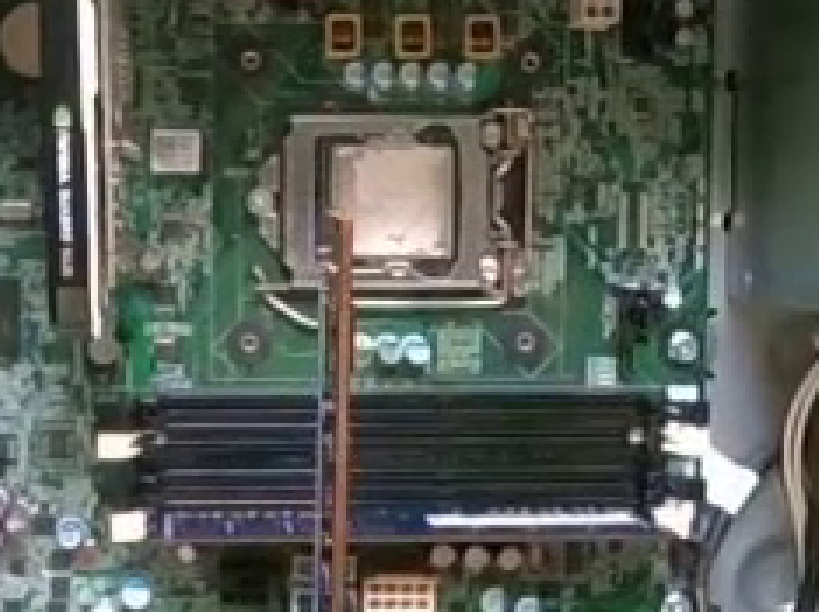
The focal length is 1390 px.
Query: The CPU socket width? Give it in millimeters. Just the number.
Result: 49
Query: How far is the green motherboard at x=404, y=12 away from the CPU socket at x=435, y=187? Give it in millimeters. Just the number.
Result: 48
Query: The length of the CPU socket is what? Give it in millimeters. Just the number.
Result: 73
